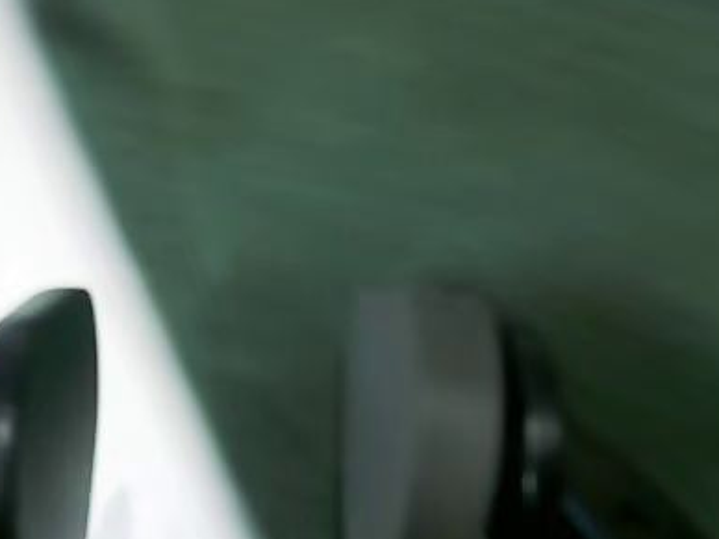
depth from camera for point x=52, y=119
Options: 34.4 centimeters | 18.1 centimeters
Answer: 18.1 centimeters
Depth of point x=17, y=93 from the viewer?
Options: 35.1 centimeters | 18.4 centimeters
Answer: 18.4 centimeters
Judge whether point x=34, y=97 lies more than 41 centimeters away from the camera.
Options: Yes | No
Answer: No
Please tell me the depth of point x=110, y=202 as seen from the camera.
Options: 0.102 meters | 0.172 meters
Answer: 0.172 meters
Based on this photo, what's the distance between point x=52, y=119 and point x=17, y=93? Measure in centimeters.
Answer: 1.0 centimeters
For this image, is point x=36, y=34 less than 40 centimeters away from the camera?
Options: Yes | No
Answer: Yes
